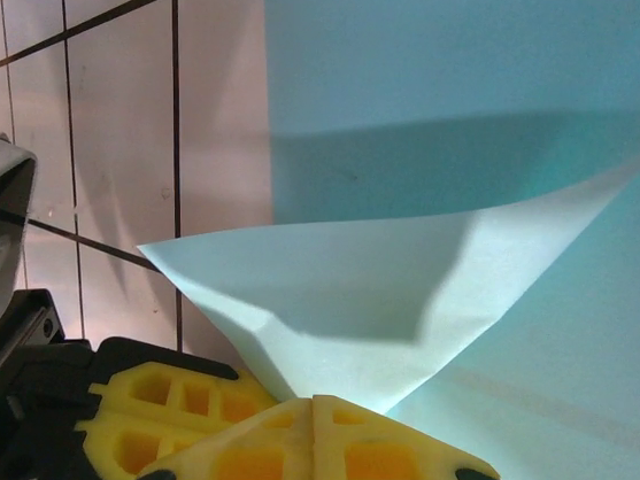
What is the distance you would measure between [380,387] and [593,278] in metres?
0.05

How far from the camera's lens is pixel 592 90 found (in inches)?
3.03

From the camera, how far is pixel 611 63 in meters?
0.07

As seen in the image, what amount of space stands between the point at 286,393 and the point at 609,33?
98 millimetres

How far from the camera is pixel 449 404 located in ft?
0.33

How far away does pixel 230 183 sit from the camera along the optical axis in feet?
0.47

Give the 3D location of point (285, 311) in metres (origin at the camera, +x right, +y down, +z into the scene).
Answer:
(-0.008, 0.017, 0.104)

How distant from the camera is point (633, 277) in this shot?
0.247 ft

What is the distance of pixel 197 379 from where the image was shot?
122 mm

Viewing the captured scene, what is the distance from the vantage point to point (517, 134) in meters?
0.09

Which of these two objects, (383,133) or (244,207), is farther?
(244,207)

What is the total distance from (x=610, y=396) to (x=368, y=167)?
0.215 feet

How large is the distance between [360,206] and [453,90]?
3.3 centimetres

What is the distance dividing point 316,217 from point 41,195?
0.722ft

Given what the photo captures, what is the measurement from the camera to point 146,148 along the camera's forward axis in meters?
0.17

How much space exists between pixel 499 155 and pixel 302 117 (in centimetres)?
5.3

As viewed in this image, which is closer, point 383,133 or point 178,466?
point 178,466

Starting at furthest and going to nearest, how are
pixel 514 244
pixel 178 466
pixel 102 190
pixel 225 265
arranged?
1. pixel 102 190
2. pixel 225 265
3. pixel 514 244
4. pixel 178 466

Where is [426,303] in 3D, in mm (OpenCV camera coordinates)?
(22, 13, 95)

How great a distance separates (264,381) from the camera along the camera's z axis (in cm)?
11.6

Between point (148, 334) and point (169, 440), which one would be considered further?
point (148, 334)

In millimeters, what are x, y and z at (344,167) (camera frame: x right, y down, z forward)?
(6, -18, 113)

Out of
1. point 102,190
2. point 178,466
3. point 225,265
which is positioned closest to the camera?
point 178,466
